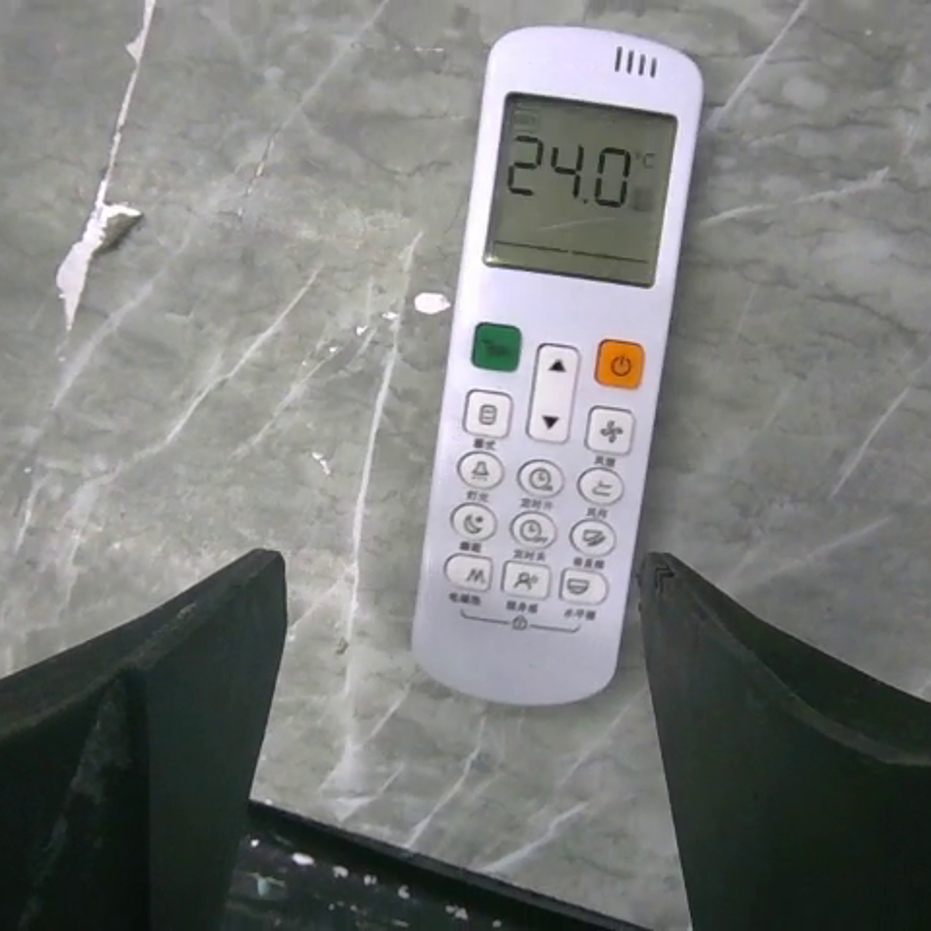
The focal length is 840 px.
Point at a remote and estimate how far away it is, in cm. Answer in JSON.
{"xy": [592, 97], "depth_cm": 17.5}
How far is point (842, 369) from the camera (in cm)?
19.8
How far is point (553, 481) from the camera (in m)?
0.182
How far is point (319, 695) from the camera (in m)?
0.212
